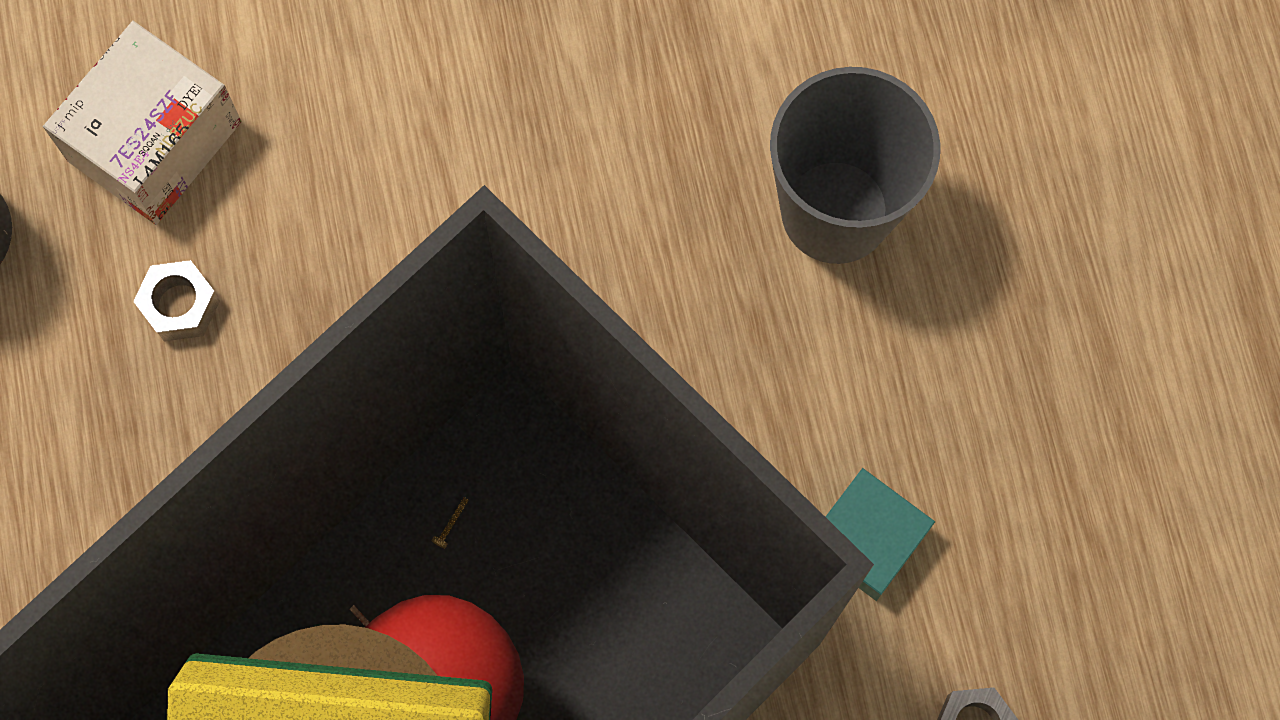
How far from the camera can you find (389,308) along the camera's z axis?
810 millimetres

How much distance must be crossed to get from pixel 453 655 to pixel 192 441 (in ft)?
0.69

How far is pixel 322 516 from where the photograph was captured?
0.96m

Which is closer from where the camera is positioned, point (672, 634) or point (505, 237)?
point (505, 237)

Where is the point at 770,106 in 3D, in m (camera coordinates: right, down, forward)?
(0.063, -0.122, 1.055)

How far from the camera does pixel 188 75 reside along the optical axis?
1004 mm

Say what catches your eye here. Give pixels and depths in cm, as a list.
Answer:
- bolt (450, 525): 99.3 cm
- cup (851, 160): 103.9 cm

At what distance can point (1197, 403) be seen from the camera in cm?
101.9

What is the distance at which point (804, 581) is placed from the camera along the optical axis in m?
0.86

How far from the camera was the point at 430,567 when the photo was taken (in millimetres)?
993

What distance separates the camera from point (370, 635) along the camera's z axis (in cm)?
85.0

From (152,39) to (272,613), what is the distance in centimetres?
27.0

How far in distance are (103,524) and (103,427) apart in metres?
0.05

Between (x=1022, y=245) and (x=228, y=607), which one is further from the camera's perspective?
(x=1022, y=245)

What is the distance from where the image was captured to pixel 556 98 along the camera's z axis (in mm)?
1055

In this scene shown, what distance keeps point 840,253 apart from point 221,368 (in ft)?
0.96

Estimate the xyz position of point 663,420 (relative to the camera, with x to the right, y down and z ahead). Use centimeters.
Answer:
(0.9, 2.3, 84.1)

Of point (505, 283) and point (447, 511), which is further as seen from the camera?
point (447, 511)
